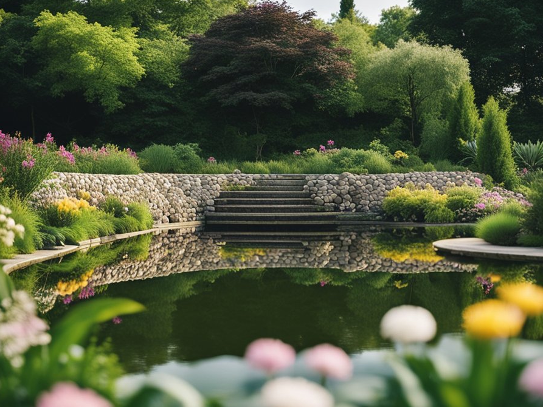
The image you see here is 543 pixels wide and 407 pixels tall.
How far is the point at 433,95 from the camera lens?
25219mm

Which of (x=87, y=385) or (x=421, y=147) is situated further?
(x=421, y=147)

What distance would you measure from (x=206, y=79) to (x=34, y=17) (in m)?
9.49

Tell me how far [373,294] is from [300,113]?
2094 cm

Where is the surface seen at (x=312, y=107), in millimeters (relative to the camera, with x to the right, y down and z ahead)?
(1816, -4266, 27276)

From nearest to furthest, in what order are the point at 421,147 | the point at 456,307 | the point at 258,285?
the point at 456,307 < the point at 258,285 < the point at 421,147

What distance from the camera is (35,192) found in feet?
38.2

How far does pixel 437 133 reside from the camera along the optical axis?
2255 centimetres

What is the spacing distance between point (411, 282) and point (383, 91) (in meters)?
20.0

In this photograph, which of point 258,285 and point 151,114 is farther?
point 151,114

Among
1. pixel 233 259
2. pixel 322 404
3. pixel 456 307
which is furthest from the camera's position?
pixel 233 259

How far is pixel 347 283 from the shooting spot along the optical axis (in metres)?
7.44

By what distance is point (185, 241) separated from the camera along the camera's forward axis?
508 inches

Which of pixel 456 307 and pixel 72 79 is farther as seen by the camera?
pixel 72 79

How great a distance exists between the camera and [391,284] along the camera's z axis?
7.38 meters

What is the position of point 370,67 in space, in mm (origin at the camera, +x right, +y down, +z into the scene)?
(4241, -5875, 26307)

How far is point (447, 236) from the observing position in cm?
1303

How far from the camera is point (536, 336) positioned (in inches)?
181

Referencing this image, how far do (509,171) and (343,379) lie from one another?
1734 centimetres

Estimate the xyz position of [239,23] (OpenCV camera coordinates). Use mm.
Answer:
(-1270, -7117, 24191)

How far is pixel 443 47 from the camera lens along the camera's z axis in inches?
1105

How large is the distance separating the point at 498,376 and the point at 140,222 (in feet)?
44.6

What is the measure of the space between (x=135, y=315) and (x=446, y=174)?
573 inches
